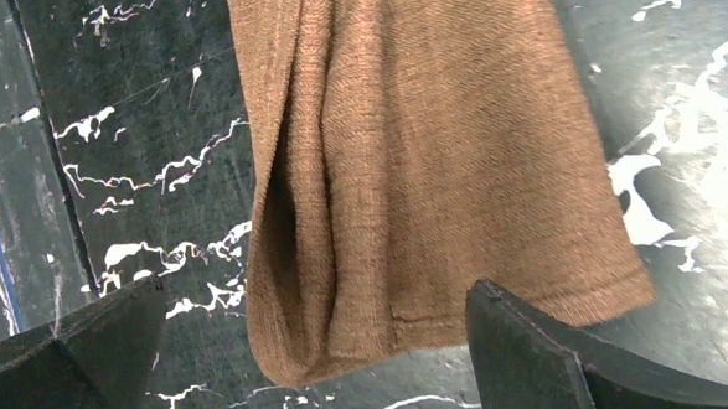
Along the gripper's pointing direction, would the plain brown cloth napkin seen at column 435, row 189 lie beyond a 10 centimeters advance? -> no
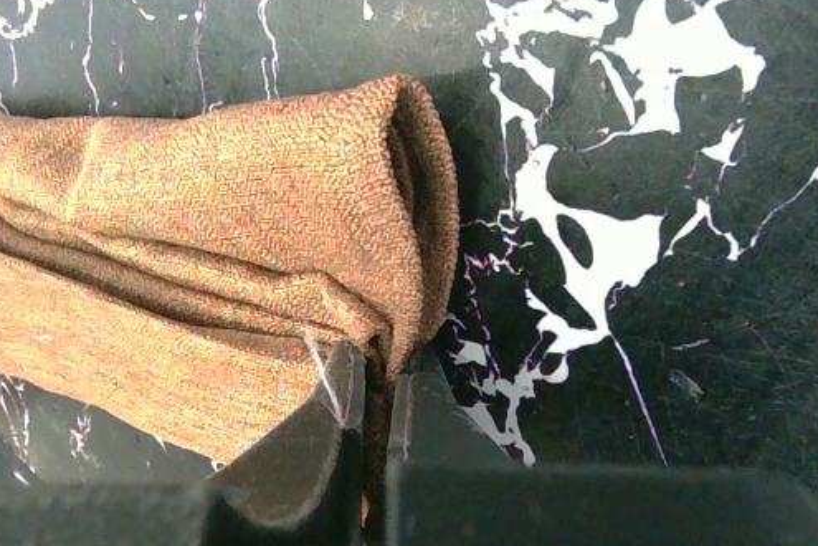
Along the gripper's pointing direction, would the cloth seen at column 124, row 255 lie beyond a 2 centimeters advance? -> yes
